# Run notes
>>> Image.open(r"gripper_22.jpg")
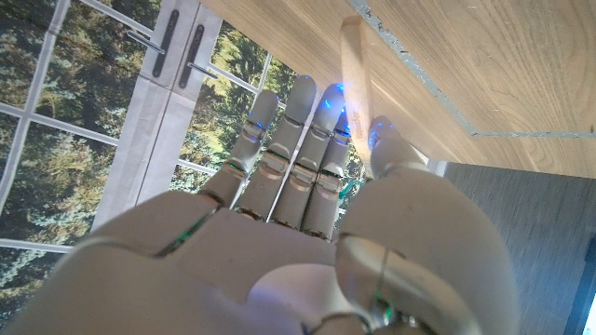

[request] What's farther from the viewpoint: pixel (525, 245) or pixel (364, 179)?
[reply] pixel (525, 245)
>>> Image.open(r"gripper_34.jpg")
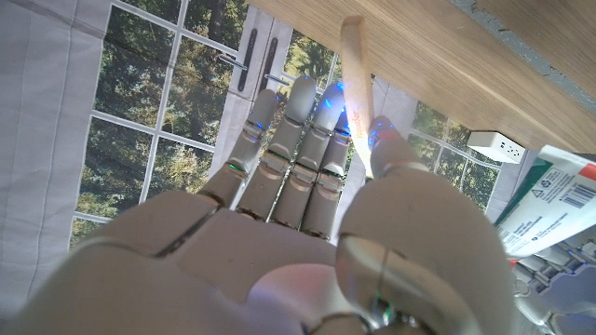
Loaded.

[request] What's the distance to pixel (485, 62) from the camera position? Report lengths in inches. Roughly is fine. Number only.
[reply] 14
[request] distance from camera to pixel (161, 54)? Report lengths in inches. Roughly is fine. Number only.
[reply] 17
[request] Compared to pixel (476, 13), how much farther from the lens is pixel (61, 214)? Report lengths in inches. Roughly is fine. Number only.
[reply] 6
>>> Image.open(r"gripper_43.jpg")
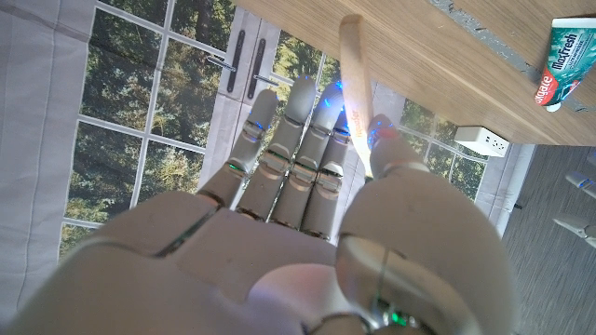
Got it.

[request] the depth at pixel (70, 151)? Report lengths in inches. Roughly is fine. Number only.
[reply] 16
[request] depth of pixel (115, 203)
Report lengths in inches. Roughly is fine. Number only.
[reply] 18
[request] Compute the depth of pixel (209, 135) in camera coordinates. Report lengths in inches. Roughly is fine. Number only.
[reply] 18
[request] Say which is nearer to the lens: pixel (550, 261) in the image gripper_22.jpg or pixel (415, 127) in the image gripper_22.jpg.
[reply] pixel (415, 127) in the image gripper_22.jpg
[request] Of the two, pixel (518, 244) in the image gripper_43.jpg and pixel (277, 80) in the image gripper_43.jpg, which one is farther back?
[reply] pixel (518, 244) in the image gripper_43.jpg
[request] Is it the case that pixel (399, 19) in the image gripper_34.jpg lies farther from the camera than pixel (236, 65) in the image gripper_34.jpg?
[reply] No
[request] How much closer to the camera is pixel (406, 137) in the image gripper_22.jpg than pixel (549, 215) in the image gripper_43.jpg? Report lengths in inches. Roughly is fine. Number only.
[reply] 25
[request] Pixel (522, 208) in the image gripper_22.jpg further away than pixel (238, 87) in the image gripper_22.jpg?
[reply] Yes
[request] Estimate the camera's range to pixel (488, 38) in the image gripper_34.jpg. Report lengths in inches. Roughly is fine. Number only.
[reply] 12
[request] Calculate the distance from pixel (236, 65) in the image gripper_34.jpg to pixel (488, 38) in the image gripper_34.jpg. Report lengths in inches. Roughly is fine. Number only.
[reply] 17
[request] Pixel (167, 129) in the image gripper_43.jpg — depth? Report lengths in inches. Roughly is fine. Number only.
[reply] 18
